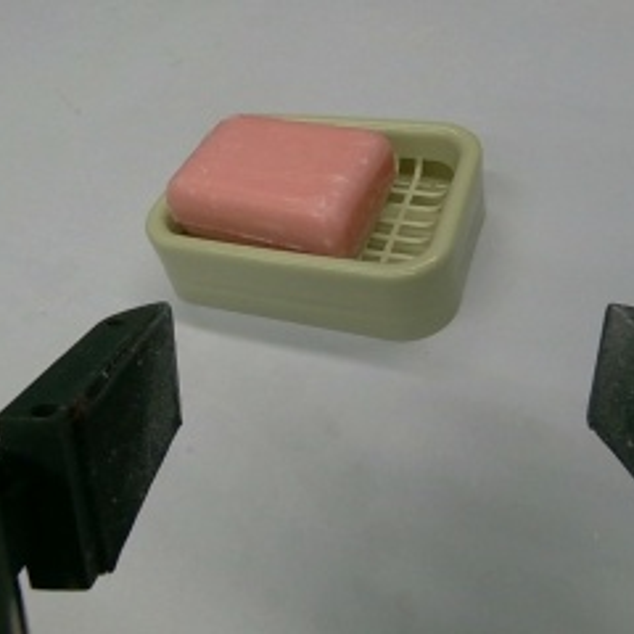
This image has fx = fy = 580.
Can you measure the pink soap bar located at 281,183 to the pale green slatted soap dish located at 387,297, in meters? Approximately 0.056 meters.
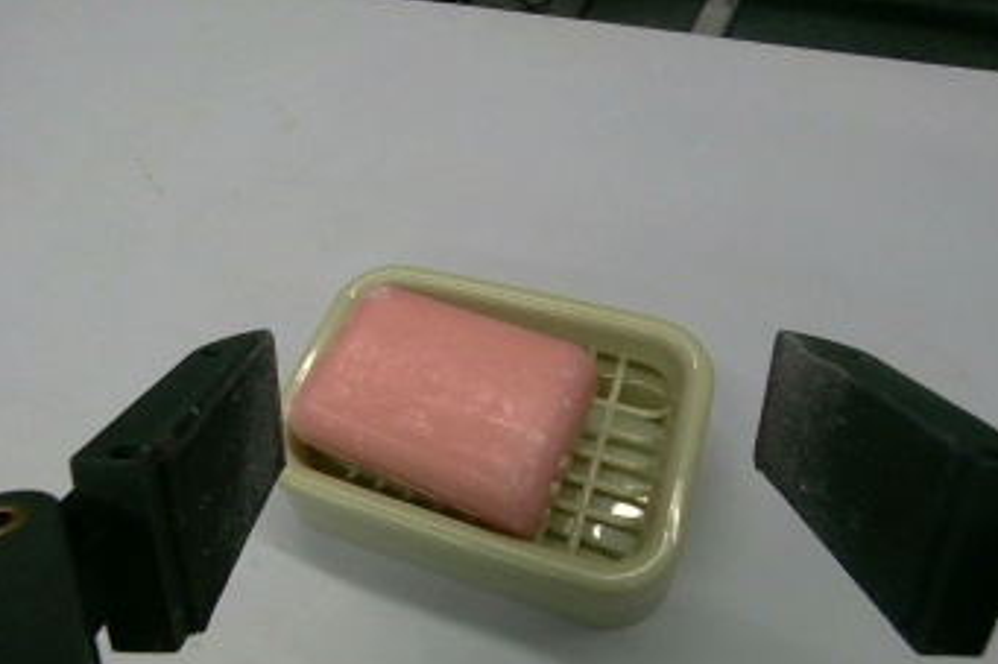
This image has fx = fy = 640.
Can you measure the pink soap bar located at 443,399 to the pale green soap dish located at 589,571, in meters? Approximately 0.057 meters.
